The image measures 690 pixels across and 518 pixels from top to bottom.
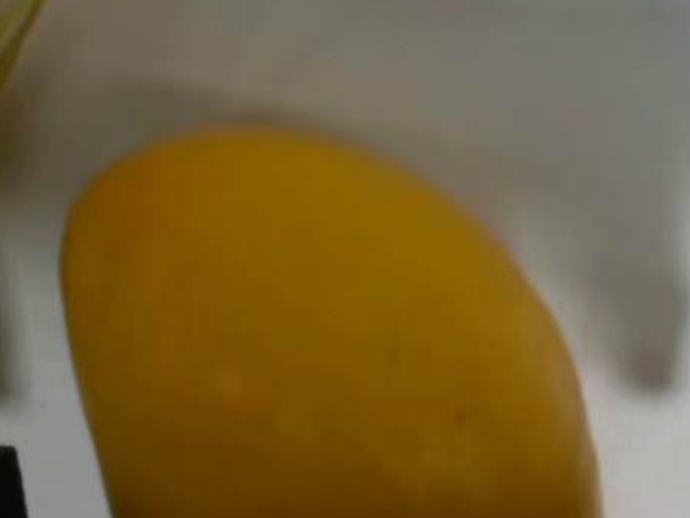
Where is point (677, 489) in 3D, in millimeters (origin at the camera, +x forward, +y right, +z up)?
(148, 53, -37)

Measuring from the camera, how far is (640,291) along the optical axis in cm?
13.4

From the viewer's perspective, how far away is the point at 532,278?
133mm

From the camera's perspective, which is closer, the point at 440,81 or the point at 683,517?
the point at 440,81

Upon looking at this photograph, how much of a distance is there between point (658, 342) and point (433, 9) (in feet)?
0.196

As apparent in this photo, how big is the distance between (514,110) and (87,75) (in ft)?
0.183

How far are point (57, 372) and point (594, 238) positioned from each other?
8.1 centimetres

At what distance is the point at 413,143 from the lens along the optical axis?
0.125 metres

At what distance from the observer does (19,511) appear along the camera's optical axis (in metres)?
0.115

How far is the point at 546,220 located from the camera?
13.0cm

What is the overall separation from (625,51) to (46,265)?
0.275ft

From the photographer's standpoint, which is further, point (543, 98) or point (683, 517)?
point (683, 517)

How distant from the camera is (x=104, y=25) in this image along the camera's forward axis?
0.392ft

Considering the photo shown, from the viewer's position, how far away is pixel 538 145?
126mm

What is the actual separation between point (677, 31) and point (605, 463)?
6.7cm

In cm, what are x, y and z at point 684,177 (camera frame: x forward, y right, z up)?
(12.7, 4.7, 1.1)

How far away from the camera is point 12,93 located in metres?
0.123

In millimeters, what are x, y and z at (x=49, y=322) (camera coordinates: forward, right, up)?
(136, -43, -9)

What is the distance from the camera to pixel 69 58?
0.398 feet
